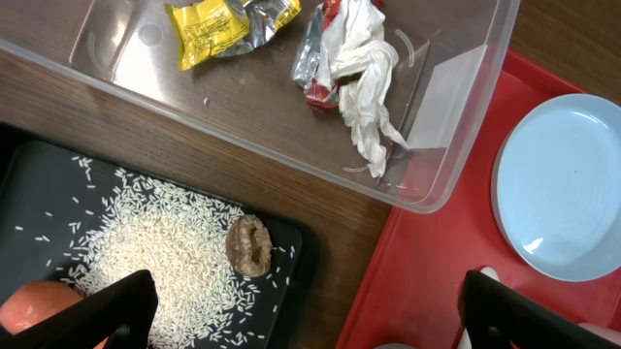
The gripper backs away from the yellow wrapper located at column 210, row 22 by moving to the right.
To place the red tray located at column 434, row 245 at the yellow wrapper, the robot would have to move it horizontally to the left in the image.
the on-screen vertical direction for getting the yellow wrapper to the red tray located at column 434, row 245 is down
